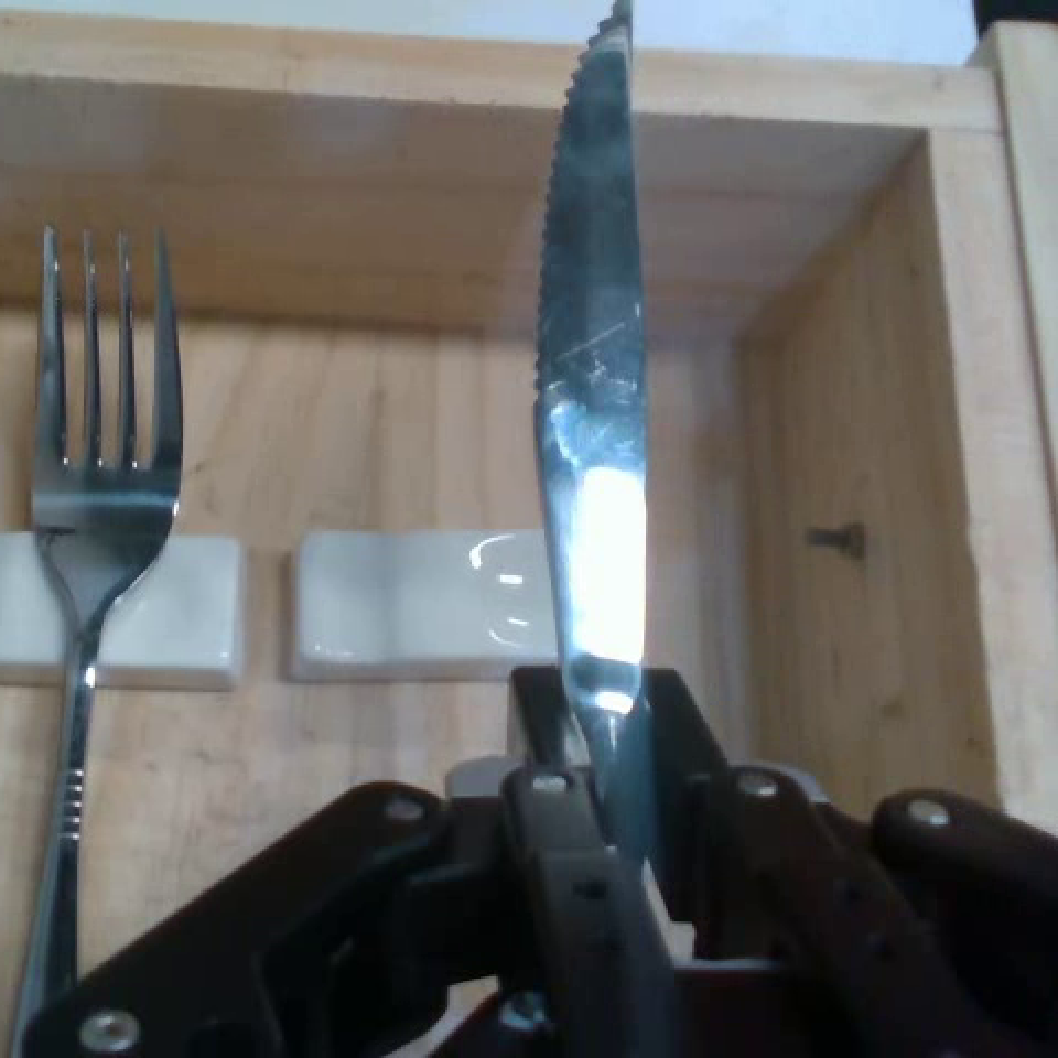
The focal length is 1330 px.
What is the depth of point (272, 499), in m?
0.323
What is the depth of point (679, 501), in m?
0.326
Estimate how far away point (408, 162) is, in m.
0.275
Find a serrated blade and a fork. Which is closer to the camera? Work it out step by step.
Serrated blade: pixel (589, 413), depth ≈ 17.5 cm
Fork: pixel (104, 516), depth ≈ 29.5 cm
Compare the depths: 17.5 < 29.5
Answer: serrated blade
